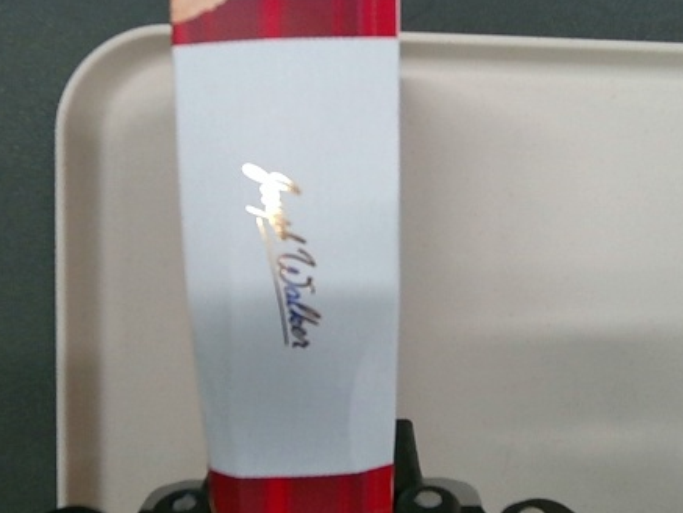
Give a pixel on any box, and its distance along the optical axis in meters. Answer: (289, 258), 0.105 metres
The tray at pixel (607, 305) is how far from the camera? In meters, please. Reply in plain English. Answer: The distance between the lens and the tray at pixel (607, 305) is 0.213 metres.
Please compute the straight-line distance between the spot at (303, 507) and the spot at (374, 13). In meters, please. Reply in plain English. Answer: The vector from the spot at (303, 507) to the spot at (374, 13) has a length of 0.086 metres.
